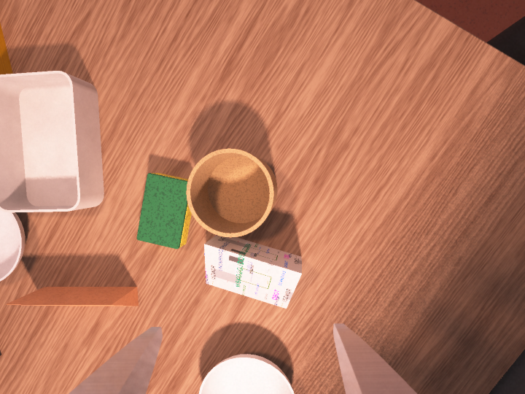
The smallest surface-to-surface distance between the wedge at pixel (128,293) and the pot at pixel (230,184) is 161mm.
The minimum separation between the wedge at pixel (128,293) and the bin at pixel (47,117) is 120mm.
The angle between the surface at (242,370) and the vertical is 87°.
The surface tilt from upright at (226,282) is 45°.
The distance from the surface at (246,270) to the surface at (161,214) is 137mm.
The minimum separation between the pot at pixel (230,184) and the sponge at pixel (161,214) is 11mm.
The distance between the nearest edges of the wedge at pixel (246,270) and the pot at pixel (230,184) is 14mm.
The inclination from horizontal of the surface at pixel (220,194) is 0°.
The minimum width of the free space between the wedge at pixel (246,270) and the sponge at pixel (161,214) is 43mm.
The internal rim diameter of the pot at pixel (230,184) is 95mm.
